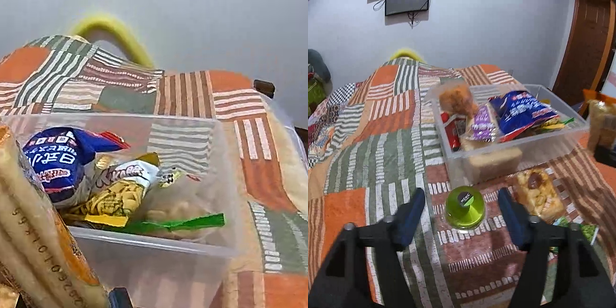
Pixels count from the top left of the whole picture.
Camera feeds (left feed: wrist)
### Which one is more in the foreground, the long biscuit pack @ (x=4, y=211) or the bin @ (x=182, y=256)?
long biscuit pack

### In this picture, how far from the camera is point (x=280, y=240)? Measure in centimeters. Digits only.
25

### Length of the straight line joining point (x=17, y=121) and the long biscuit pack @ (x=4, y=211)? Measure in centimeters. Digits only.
25

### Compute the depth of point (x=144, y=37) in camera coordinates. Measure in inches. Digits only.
59

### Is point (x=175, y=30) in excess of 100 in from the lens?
No.

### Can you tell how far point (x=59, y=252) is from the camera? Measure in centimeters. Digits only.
9

